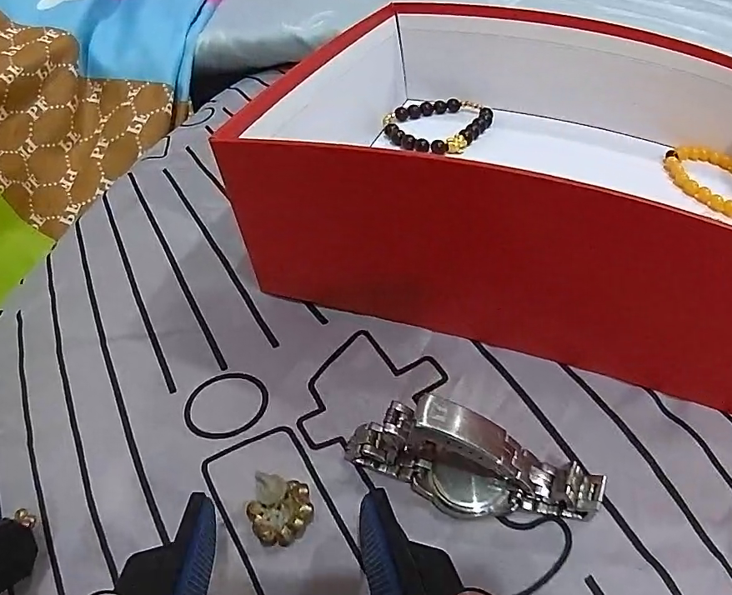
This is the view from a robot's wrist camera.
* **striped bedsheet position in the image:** (136, 338)
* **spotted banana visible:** N
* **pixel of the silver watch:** (478, 467)
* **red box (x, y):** (578, 288)
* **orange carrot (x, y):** can't see any orange carrot
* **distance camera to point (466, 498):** 12.6cm
